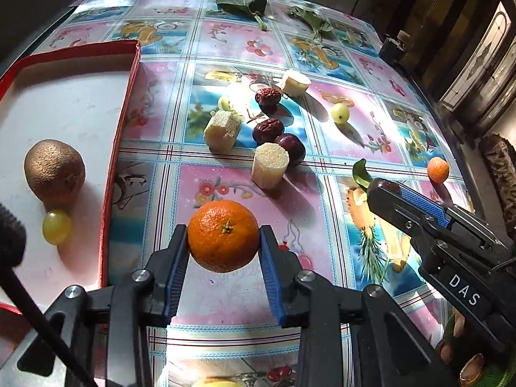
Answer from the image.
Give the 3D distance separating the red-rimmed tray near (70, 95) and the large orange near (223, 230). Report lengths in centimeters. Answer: 23.9 centimeters.
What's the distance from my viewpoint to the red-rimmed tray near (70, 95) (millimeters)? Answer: 219 millimeters.
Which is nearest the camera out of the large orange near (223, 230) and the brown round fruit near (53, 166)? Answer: The large orange.
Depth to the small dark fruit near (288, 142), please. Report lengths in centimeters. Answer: 19.4 centimeters.
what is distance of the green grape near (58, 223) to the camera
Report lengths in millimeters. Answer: 129 millimeters.
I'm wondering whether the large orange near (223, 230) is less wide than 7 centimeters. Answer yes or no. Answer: Yes.
